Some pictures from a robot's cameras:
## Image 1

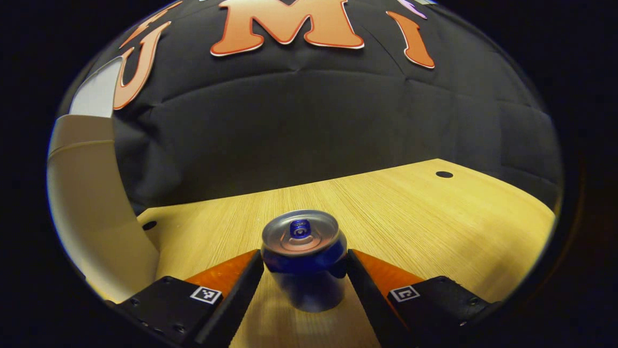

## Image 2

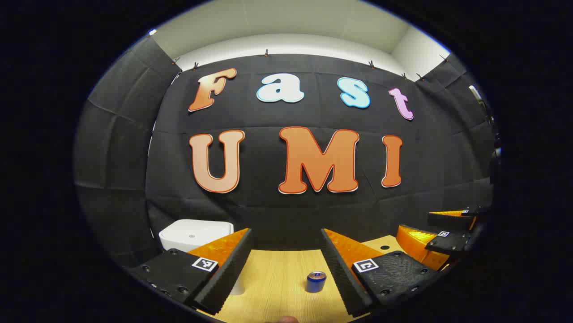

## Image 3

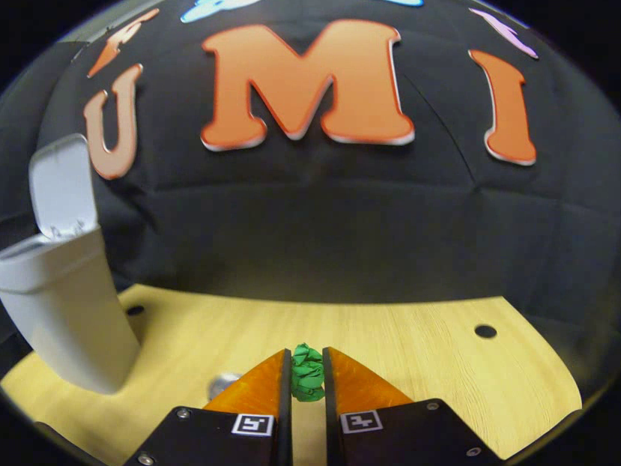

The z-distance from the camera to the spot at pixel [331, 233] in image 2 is 128 millimeters.
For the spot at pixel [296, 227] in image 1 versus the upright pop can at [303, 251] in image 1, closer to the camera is the upright pop can at [303, 251] in image 1.
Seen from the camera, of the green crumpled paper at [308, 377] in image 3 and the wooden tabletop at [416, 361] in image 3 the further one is the wooden tabletop.
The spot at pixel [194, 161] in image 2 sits 641 millimeters from the camera.
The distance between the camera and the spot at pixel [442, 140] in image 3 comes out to 379 millimeters.
